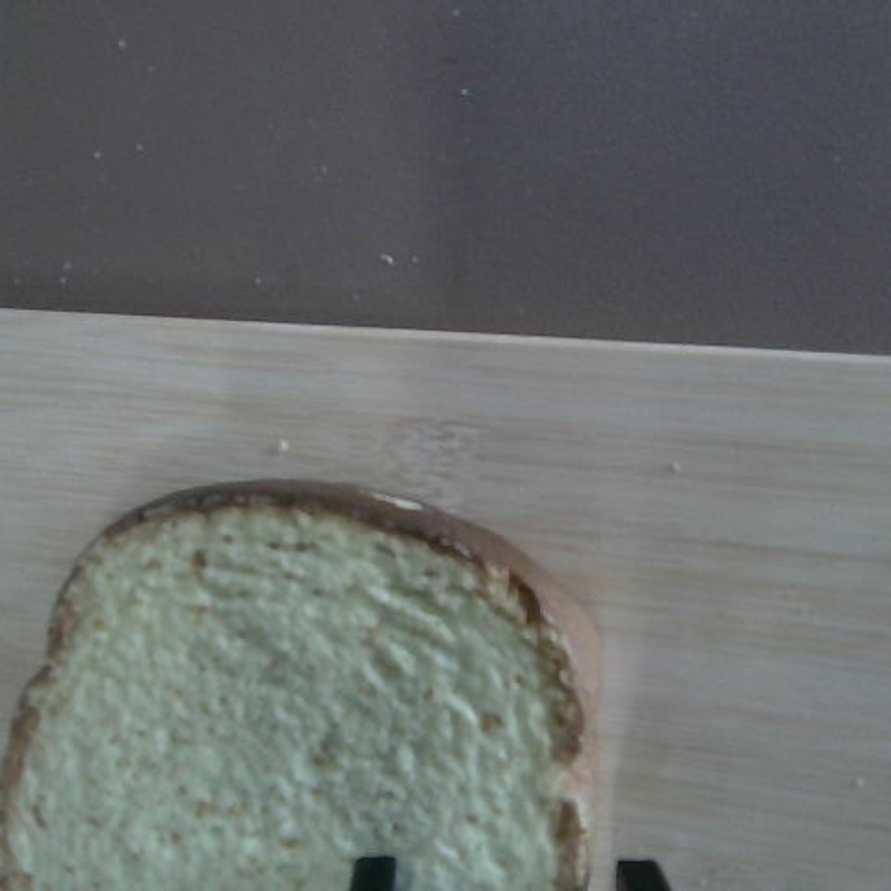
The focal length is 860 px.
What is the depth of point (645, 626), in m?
0.161
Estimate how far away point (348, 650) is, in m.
0.152
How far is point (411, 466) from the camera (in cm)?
17.0
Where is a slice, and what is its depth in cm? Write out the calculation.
Pixel: (301, 678)
Endpoints: (28, 685), (591, 685)
Span in pixels = 591 - 28 = 563 px
Real span ≈ 10.8 cm
Distance from the camera = focal length * real span / span in pixels = 860 * 10.8 / 563 = 16.5 cm
